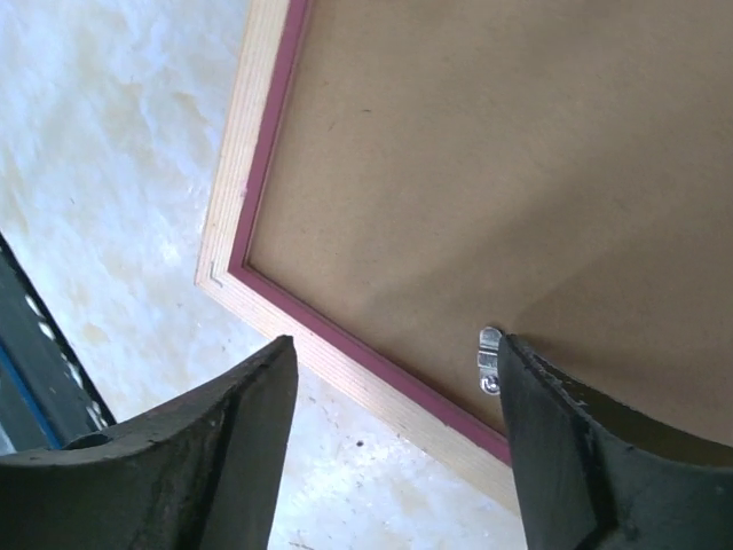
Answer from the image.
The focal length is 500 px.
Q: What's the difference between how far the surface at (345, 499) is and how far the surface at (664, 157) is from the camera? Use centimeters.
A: about 10.5 centimeters
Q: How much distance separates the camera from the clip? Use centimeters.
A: about 14.9 centimeters
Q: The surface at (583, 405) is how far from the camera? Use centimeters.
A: about 8.9 centimeters
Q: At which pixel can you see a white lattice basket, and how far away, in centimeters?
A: not in the image
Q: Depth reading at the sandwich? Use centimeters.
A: no sandwich in view
